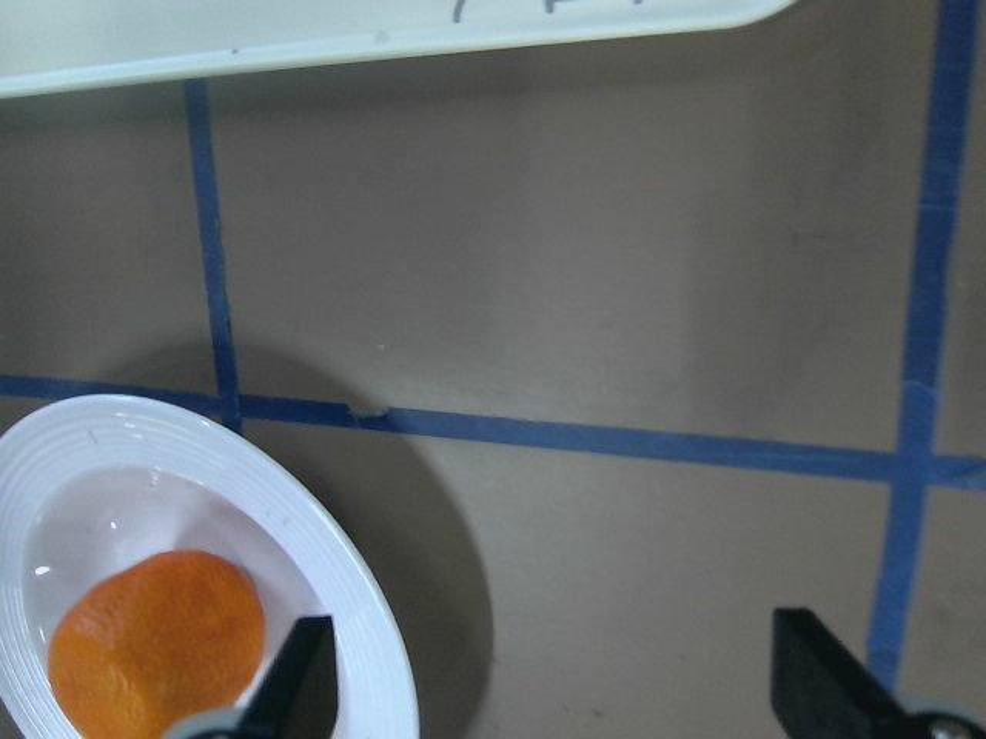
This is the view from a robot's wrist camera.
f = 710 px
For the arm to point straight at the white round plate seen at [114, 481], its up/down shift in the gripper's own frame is two millimetres up.
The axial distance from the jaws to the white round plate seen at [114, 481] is one hundred twenty-seven millimetres.
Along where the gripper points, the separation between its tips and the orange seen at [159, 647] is ninety millimetres.
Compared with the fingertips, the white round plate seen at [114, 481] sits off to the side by one hundred sixty-six millimetres to the left.
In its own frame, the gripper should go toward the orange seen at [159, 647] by one hundred thirty-three millimetres to the left and forty-nine millimetres down.
